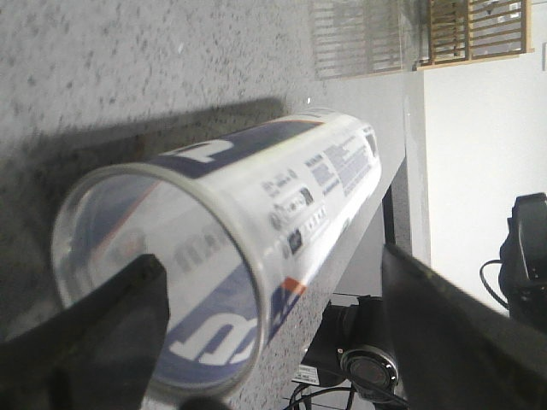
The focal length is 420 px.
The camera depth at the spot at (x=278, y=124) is 0.200 meters.
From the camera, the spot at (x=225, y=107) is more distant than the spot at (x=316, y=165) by 0.060 meters.
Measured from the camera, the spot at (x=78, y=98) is 0.146 meters away.
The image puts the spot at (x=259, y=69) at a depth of 0.274 meters.
